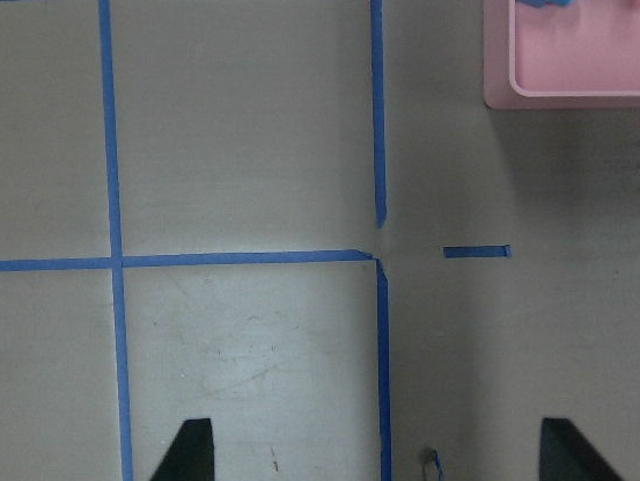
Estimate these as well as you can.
Q1. Not the pixel distance, the real one: how far is the surface at [267, 262] from the surface at [240, 198]?
A1. 63 millimetres

Q2. Give an estimate of the distance between the surface at [63, 349] and the surface at [623, 420].
A2. 522 millimetres

Q3. Using depth, how far is the surface at [257, 12] from the surface at [507, 451]?
A3. 459 millimetres

Q4. Report the depth value at the surface at [257, 12].
A4. 471 millimetres

Q5. How much distance separates the camera from the surface at [623, 420]?
A5. 488 millimetres

